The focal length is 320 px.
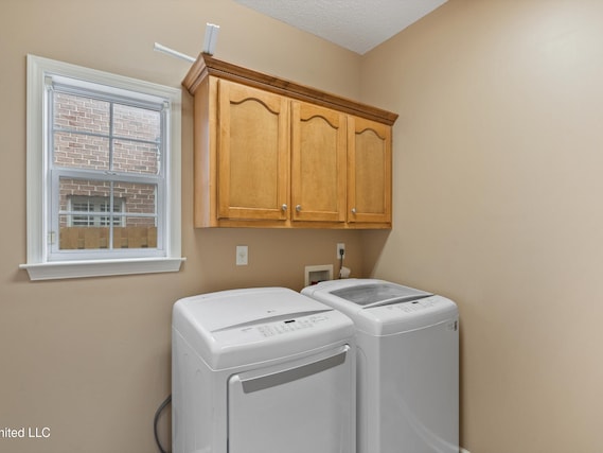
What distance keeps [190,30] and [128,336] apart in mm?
1682

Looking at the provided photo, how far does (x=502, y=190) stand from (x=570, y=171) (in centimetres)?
28

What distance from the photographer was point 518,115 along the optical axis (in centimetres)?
159

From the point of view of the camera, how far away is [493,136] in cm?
169

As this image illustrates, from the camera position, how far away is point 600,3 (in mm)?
1342

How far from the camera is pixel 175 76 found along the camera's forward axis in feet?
5.64

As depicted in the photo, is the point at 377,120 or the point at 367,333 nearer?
the point at 367,333

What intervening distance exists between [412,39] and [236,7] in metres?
1.15

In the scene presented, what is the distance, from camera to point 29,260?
138cm

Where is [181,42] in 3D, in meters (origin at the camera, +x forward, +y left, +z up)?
(1.73, 0.66, 1.01)

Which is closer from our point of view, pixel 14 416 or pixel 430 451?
pixel 14 416

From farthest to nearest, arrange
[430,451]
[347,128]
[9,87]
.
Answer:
[347,128] > [430,451] > [9,87]

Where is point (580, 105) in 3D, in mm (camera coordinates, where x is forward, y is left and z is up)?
(1395, -1217, 528)

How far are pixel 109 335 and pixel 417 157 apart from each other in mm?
2043

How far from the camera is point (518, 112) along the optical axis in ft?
5.23

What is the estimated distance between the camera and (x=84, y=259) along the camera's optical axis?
155 cm

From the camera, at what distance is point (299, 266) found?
7.12 feet

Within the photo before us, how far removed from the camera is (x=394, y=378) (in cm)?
146

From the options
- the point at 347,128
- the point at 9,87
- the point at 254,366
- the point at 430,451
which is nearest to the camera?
the point at 254,366

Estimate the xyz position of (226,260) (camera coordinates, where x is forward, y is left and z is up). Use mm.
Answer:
(1892, 453, -204)

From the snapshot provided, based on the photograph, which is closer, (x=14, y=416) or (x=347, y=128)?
(x=14, y=416)

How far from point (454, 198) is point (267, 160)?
1.11 metres

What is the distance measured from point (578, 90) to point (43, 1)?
2.41 metres
